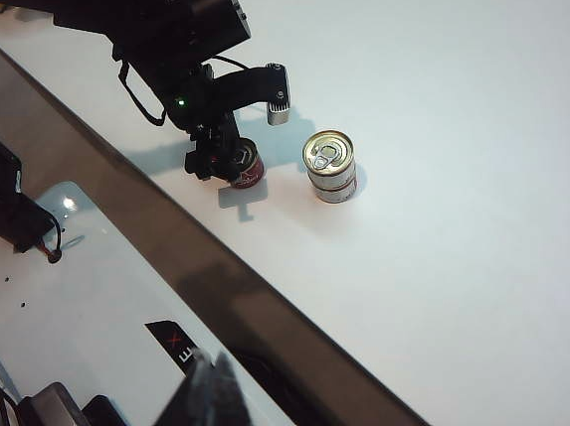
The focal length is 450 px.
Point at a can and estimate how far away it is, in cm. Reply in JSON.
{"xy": [327, 150], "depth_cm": 48.1}
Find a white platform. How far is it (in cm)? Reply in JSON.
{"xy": [78, 334], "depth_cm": 52.9}
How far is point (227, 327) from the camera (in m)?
1.27
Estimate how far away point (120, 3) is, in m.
0.36
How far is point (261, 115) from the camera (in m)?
0.62
